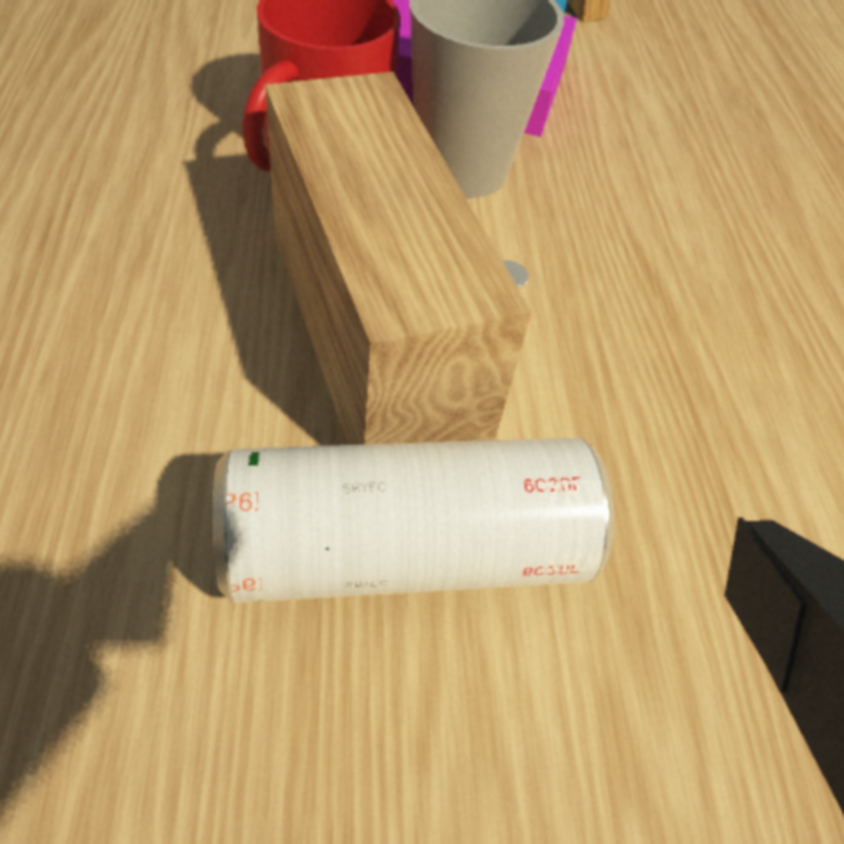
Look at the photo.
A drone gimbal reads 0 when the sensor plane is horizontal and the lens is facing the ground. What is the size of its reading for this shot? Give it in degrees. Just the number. 37
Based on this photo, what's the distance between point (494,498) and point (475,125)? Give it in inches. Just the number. 8.7
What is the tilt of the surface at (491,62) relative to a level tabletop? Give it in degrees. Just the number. 83
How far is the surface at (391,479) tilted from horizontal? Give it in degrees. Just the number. 1
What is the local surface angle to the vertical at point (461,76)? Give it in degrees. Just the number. 7
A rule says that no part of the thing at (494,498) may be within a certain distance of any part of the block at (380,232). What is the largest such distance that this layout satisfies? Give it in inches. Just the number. 0.2
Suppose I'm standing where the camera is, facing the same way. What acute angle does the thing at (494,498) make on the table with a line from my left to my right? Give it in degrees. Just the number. 6
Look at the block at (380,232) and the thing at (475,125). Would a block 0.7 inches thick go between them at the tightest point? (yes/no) yes
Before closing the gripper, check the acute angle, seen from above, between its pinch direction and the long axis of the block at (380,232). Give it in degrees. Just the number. 72
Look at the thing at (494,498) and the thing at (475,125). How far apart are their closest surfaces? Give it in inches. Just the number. 7.2
